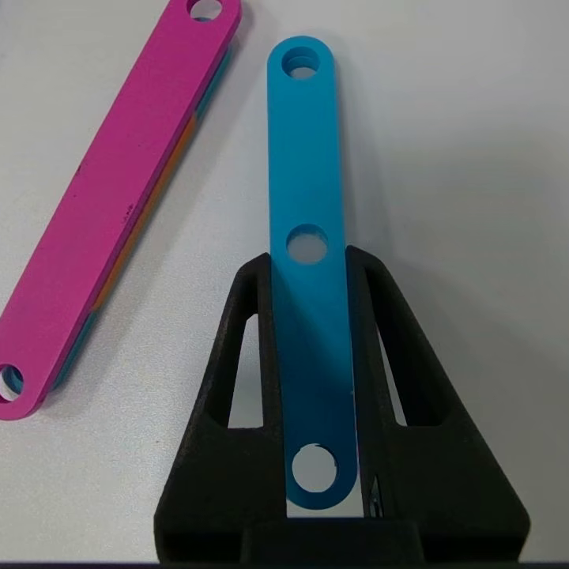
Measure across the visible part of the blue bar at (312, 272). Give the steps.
True size ≈ 1.7 cm
Edge pixels: (272, 274), (345, 271)
Apparent size = sqrt((345 - 272)^2 + (274 - 271)^2) = 73 px
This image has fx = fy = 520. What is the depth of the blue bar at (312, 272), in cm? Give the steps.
Depth = focal length * true size / apparent size = 520 * 1.7 / 73 = 12.1 cm
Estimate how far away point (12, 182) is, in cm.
14.8
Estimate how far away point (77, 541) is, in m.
0.132
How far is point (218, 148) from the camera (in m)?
0.144
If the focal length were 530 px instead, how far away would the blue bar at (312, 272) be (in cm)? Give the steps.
Depth = focal length * true size / apparent size = 530 * 1.7 / 73 = 12.3 cm
